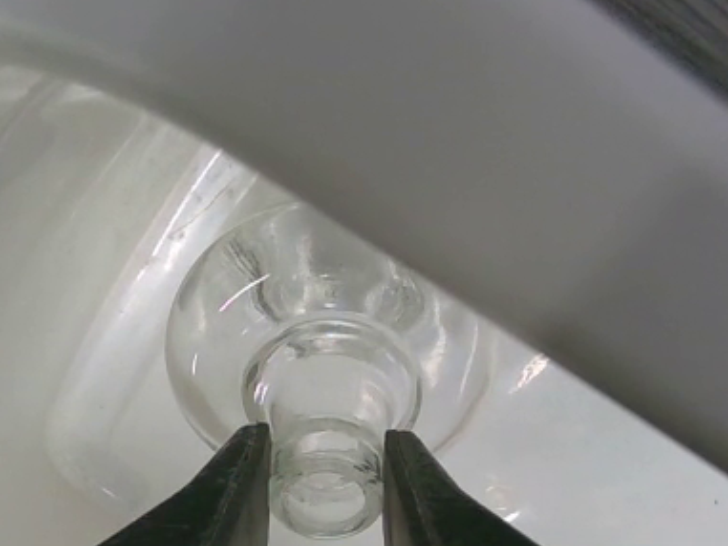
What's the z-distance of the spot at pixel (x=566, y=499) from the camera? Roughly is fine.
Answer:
25 centimetres.
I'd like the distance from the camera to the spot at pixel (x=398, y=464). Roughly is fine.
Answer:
12 centimetres.
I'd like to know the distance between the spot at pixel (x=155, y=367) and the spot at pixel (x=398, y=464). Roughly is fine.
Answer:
15 centimetres.
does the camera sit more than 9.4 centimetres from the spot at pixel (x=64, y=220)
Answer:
Yes.
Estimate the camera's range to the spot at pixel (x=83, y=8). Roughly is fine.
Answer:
18 centimetres.
